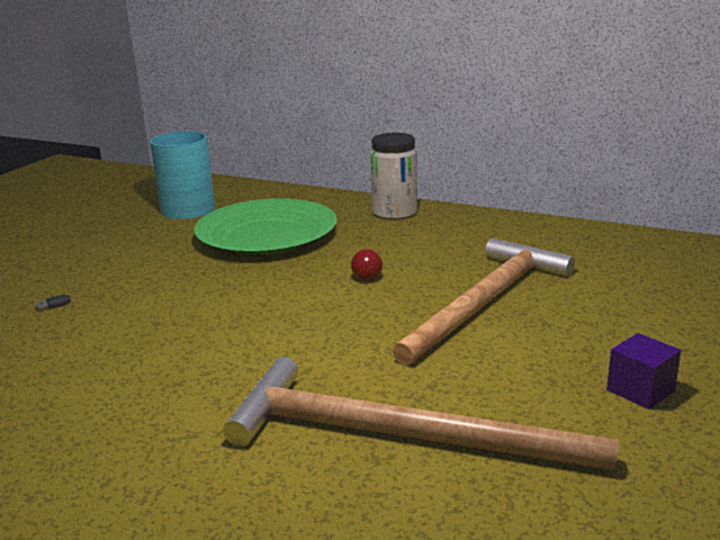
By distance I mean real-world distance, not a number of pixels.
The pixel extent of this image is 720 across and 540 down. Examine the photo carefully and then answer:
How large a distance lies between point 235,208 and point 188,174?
0.284 feet

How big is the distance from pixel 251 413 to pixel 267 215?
1.754 feet

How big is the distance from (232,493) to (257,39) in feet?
3.773

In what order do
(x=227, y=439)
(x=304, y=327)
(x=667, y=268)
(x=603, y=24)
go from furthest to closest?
(x=603, y=24) > (x=667, y=268) > (x=304, y=327) > (x=227, y=439)

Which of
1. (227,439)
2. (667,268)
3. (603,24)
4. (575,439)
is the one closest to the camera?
(575,439)

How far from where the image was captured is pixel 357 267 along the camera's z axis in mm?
970

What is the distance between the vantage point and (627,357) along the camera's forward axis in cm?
72.2

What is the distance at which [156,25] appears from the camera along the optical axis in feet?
5.519

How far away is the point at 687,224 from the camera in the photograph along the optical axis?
136.4cm

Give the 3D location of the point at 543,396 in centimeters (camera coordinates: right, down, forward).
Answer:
(17.3, 11.9, 74.7)

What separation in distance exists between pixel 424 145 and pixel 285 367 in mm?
849

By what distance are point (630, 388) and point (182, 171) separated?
2.396 feet

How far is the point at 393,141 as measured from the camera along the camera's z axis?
1136mm

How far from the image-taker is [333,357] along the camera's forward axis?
82.7 centimetres

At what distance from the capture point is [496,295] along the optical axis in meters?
0.925

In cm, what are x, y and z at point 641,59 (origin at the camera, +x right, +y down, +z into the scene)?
(45.8, -34.3, 129.2)

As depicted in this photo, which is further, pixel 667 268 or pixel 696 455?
pixel 667 268

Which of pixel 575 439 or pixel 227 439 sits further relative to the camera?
pixel 227 439

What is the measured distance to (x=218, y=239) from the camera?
1112 millimetres

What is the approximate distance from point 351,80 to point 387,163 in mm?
457

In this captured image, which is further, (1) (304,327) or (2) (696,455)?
(1) (304,327)

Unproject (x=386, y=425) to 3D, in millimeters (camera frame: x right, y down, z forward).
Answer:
(23, 135, 690)

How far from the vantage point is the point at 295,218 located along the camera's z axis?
1176mm
